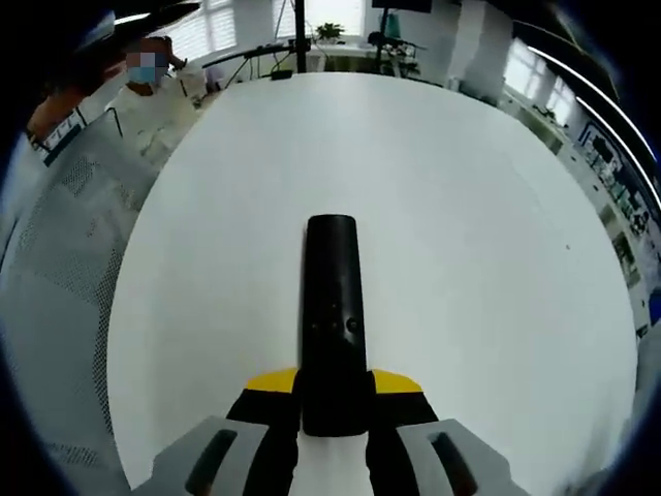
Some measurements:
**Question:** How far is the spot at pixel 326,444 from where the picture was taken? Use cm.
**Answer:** around 11.0 cm

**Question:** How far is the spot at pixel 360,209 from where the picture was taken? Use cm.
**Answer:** around 20.0 cm

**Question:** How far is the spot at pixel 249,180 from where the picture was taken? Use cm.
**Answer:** around 21.8 cm

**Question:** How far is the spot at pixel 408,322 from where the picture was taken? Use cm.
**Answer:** around 15.2 cm

